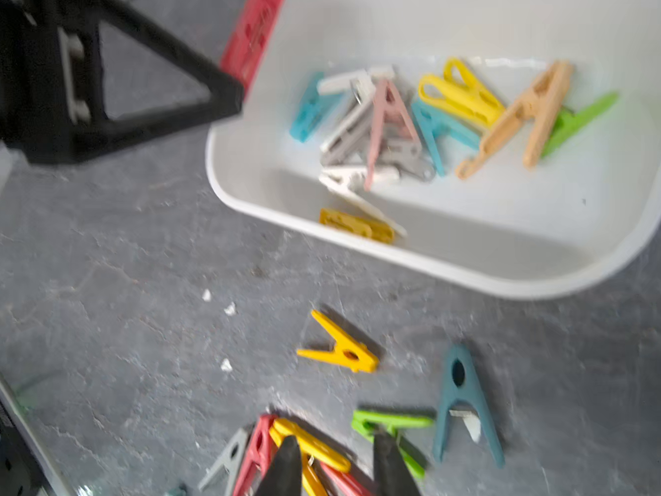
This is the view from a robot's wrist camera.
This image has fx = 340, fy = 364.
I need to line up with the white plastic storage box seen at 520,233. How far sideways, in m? 0.110m to the right
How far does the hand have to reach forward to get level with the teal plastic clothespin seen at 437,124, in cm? 17.5cm
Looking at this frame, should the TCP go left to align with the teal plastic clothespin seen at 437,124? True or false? false
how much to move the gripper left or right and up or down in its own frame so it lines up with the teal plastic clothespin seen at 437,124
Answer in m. 0.069m to the right and 0.066m up
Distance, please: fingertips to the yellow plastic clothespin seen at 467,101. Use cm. 20.4cm
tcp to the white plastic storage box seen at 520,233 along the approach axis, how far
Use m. 0.123m
